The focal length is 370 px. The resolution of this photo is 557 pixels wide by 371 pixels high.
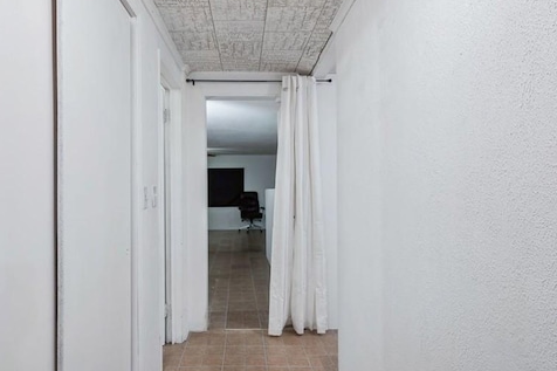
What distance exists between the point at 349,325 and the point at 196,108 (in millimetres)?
2295

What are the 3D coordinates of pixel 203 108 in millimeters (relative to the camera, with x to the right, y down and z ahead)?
(-708, -717, 3388)

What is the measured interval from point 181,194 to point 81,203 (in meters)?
2.05

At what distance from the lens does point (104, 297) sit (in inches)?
51.5

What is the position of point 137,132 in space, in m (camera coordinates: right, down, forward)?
(-0.67, -0.25, 1.69)

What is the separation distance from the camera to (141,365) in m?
1.72

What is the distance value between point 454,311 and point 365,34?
127 cm

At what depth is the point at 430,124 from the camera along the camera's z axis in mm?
1147

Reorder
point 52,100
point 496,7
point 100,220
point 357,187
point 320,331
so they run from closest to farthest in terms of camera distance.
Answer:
point 496,7
point 52,100
point 100,220
point 357,187
point 320,331

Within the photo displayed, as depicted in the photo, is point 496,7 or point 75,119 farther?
point 75,119

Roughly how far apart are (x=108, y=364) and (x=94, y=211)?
61 cm

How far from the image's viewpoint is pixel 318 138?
3496mm

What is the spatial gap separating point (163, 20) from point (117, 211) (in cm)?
136

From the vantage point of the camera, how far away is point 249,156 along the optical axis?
36.3ft

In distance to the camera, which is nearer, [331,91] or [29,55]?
[29,55]

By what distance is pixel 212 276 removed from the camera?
541cm

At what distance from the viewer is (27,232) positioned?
876 millimetres

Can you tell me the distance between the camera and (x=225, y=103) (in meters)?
4.35

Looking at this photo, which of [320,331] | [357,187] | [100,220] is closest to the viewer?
[100,220]

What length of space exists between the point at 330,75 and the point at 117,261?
2712 millimetres

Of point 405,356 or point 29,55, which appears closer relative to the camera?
point 29,55

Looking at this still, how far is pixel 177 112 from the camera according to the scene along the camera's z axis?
3.12m

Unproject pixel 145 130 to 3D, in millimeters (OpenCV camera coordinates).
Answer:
(-679, -280, 1831)
